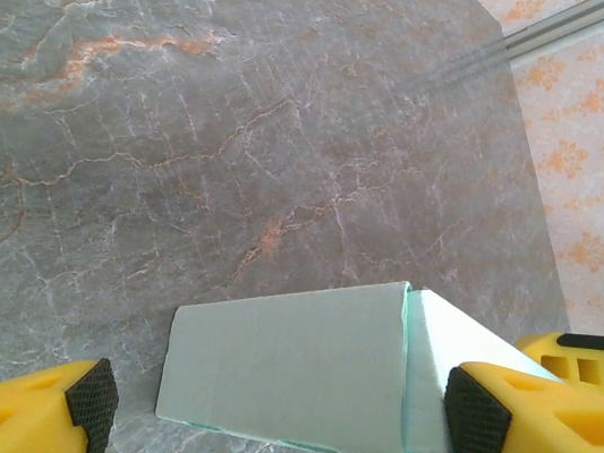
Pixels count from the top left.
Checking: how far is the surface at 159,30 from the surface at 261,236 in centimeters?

Approximately 10.5 cm.

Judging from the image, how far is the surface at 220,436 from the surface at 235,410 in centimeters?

They're about 5.7 cm apart.

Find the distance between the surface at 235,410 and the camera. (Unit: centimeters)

It's 13.2 cm away.

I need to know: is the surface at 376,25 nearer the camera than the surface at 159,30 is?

no

